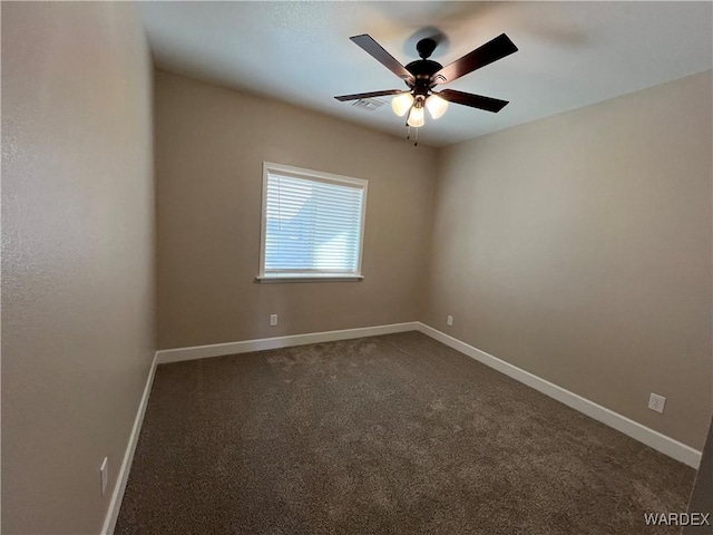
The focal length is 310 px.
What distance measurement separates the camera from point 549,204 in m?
2.88

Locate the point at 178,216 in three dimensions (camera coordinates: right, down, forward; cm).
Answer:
(-165, -47, 284)

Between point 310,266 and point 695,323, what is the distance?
3.25 m

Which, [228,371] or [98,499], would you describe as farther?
[228,371]

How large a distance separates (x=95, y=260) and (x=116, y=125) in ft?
2.24

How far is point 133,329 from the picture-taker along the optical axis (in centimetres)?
181

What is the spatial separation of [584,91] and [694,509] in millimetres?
2814

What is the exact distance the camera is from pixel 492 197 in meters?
3.44

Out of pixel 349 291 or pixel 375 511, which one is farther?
pixel 349 291

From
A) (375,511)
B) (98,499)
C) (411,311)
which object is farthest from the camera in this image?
(411,311)

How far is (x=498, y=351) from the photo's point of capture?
131 inches

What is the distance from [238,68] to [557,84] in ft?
8.23

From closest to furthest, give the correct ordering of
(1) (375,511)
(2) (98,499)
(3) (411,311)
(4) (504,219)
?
(2) (98,499)
(1) (375,511)
(4) (504,219)
(3) (411,311)

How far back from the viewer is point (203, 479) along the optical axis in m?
1.66

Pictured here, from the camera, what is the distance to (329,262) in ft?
12.2

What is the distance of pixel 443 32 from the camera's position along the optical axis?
189 centimetres

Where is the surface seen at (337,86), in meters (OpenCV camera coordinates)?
(-0.17, -1.57, 2.65)

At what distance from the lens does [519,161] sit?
317cm

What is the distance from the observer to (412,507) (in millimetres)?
1584

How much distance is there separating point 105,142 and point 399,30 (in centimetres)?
175

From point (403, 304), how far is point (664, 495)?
288 centimetres

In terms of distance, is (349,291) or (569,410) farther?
(349,291)

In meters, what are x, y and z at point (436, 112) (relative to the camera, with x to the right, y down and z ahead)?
(0.53, -1.04, 2.05)
